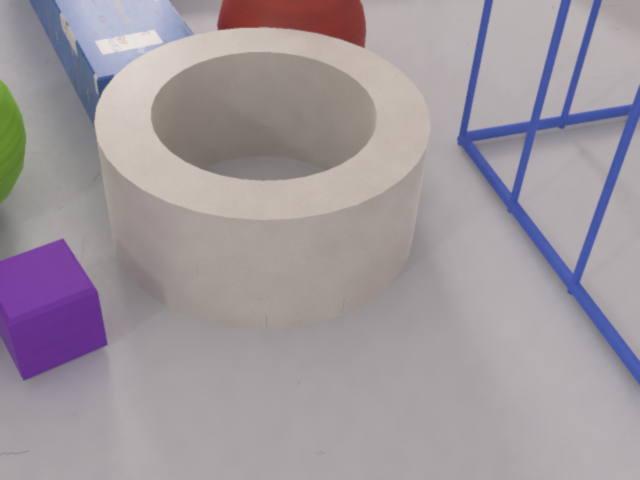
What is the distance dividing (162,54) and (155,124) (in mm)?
32

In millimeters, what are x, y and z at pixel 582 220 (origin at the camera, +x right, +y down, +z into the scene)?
(101, -7, 329)

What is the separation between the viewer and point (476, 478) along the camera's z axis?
0.798ft

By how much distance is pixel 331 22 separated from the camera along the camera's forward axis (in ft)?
1.115

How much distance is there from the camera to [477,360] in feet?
0.903

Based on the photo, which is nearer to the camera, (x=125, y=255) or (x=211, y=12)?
(x=125, y=255)

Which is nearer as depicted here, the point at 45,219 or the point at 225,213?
the point at 225,213

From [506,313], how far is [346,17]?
5.39 inches

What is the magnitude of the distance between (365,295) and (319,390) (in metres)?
0.040

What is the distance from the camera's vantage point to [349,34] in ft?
1.137

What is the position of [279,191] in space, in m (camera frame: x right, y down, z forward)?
(-0.012, -0.015, 0.258)

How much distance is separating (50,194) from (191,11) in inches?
6.00

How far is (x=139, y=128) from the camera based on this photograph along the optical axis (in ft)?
0.911

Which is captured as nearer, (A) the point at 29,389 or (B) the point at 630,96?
(A) the point at 29,389

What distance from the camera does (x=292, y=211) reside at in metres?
0.251

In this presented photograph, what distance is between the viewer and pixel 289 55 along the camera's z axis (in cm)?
31.7

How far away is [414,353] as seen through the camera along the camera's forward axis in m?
0.276

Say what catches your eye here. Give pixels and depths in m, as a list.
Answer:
- cube (48, 309): 0.248 m
